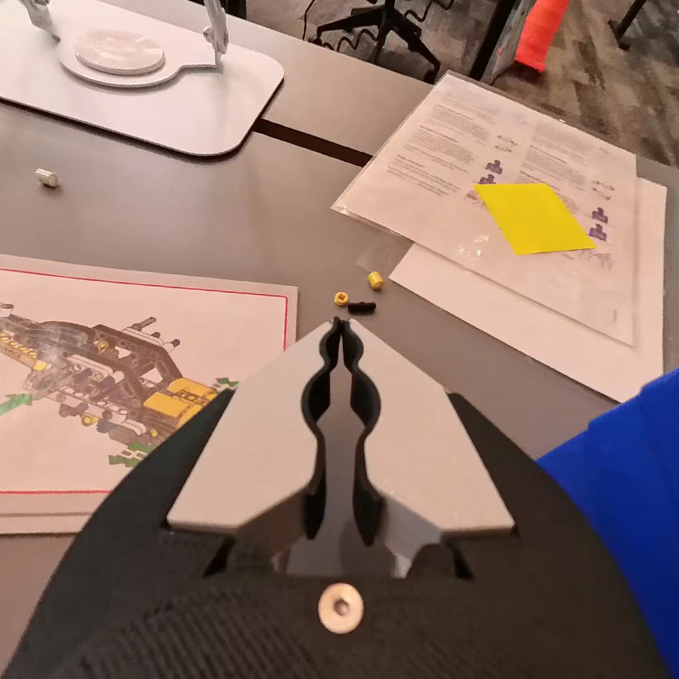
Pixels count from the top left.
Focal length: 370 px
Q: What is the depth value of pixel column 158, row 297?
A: Around 19.4 cm.
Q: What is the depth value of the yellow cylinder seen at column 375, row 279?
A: Around 22.1 cm.
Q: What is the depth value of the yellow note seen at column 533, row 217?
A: Around 29.6 cm.
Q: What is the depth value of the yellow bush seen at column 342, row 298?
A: Around 21.6 cm.
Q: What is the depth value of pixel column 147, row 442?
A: Around 15.4 cm.
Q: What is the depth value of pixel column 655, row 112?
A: Around 239.1 cm.
